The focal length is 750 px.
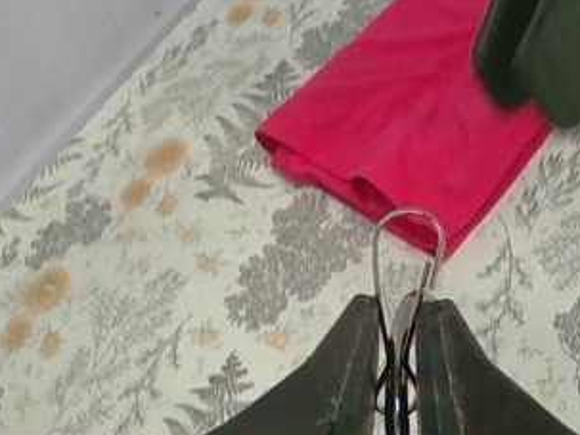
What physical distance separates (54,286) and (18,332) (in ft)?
0.145

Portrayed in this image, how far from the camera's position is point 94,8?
752 mm

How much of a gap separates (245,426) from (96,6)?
0.728 m

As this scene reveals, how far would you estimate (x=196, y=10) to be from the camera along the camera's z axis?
78.3 cm

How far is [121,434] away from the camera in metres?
0.535

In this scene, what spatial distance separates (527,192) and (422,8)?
0.209 m

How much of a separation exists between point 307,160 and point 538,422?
50.8cm

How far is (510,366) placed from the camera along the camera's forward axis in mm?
449

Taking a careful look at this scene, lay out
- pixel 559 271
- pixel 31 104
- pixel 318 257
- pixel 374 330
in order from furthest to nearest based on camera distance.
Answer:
pixel 31 104 → pixel 318 257 → pixel 559 271 → pixel 374 330

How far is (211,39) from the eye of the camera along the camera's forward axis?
746 mm

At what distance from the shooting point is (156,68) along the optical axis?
2.470ft

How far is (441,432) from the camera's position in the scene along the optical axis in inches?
3.19

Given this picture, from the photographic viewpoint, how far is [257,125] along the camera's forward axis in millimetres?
655

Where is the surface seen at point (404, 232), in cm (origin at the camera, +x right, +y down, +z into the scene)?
(8.3, 1.1, 52.7)

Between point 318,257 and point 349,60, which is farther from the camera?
point 349,60

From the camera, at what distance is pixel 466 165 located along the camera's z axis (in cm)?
51.5

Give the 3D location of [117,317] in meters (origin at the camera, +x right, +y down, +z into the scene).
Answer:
(-0.129, 0.076, 0.596)

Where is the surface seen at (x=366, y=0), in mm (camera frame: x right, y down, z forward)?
(72, -202, 693)

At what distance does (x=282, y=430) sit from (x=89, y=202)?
2.045 ft

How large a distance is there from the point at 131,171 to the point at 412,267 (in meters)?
0.287

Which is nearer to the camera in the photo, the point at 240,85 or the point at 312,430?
the point at 312,430

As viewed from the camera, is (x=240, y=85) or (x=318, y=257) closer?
(x=318, y=257)

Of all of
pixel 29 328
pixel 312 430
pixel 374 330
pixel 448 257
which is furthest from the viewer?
pixel 29 328
